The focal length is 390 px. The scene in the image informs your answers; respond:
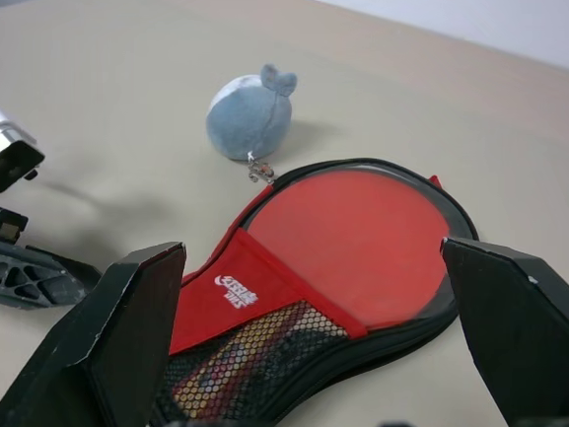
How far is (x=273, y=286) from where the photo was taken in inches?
9.53

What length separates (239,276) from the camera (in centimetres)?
24.5

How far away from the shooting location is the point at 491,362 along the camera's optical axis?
0.082 m

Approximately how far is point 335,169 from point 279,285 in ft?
0.409

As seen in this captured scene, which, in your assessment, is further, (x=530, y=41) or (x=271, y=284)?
(x=530, y=41)

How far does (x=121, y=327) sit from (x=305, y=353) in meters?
0.159

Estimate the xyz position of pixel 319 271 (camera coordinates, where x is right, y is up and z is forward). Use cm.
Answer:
(2.3, -3.8, 25.9)

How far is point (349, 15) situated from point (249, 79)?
0.402 metres

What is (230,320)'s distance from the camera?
0.725 ft

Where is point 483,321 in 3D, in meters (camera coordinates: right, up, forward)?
(0.043, -0.023, 0.085)

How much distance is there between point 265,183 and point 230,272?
10.2cm

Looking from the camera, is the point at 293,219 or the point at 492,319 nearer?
the point at 492,319

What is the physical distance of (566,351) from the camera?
0.063 metres

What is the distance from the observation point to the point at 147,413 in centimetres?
7.5

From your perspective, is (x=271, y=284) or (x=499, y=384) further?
(x=271, y=284)

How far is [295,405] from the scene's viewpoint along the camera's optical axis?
20.0 cm

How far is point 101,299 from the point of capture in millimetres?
67

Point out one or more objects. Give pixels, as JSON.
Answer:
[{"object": "table tennis paddle", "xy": [352, 238]}]
